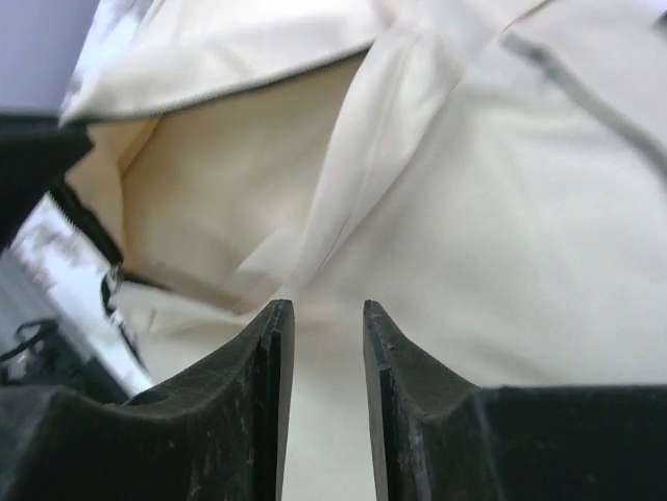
**Question:** From the tips of the fingers, how far is it to the zipper teeth at <258, 82>?
**Answer:** roughly 11.4 centimeters

